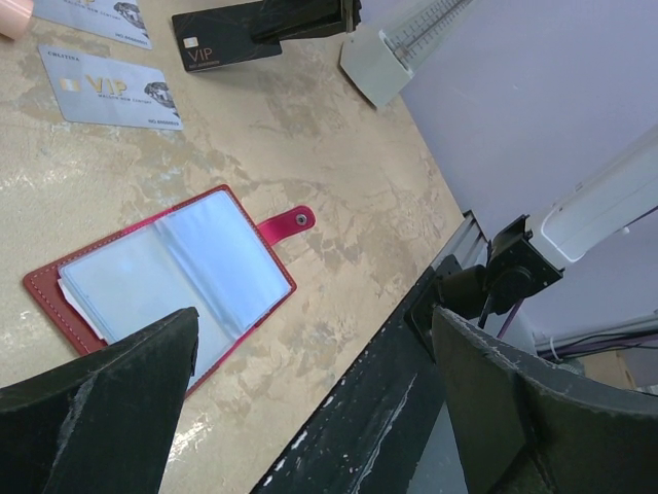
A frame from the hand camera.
Going left to right through the image, is the grey card @ x=99, y=90 the first of the dark card @ x=213, y=36 and the grey card @ x=99, y=90 you would count? yes
Is there more horizontal room between the grey card @ x=99, y=90 and the right edge of the photo than between it and the left edge? yes
